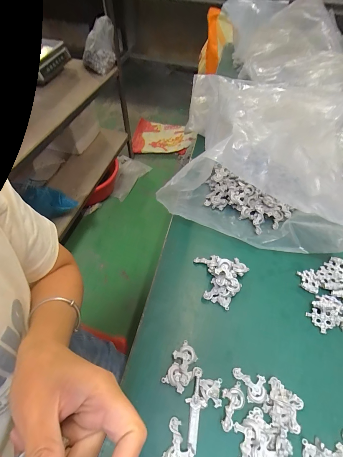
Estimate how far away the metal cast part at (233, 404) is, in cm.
27.8
